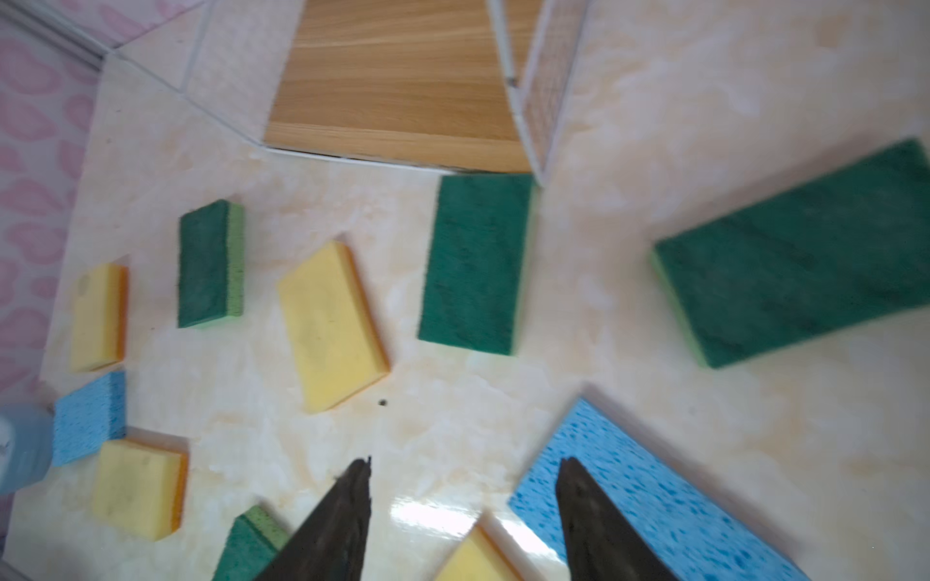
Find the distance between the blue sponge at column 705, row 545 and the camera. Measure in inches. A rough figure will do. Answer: The depth is 6 in.
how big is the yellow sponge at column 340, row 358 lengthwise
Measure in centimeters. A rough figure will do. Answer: close to 11 cm
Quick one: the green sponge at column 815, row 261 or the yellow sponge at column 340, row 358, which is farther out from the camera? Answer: The yellow sponge, I'd say.
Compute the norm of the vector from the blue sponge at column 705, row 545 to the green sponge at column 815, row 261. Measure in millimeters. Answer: ~143 mm
